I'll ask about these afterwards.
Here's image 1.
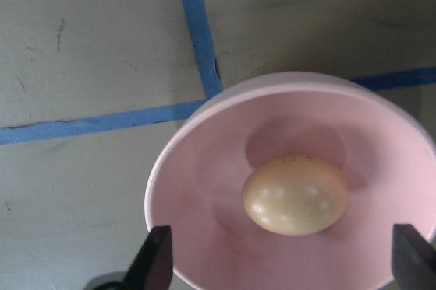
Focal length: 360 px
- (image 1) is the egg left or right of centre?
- right
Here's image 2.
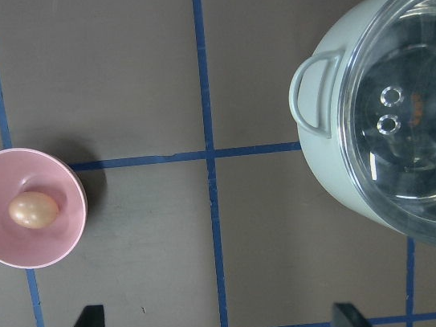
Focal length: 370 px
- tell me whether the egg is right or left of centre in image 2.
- left
